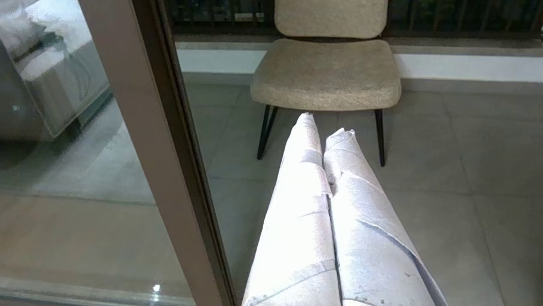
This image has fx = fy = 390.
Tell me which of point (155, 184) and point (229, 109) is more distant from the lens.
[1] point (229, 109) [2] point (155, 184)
1
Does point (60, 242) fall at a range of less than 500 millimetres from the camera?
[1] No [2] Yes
1
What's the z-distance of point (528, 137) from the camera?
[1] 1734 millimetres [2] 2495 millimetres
1
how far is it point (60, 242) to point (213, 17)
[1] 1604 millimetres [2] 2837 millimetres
1
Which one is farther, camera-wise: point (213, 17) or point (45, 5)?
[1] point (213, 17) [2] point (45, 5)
1
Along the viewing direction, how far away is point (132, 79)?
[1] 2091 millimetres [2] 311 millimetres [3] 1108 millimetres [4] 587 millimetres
4
